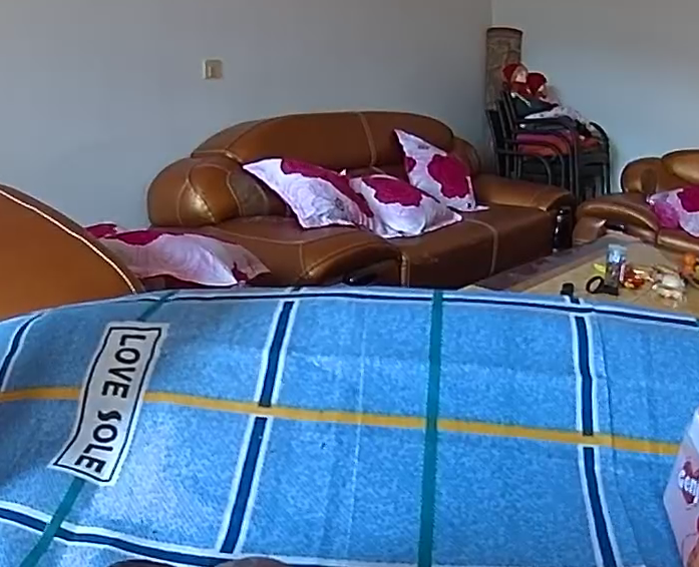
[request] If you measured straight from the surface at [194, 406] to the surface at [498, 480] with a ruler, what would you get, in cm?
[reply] 14.5 centimetres.
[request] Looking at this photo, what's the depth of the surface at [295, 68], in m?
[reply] 2.978 metres.
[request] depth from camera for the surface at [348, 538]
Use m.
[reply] 0.231 metres.
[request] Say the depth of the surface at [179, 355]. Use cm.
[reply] 30.1 centimetres.
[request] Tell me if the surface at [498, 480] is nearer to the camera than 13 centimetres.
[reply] No.
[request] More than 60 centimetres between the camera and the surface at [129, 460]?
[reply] No.
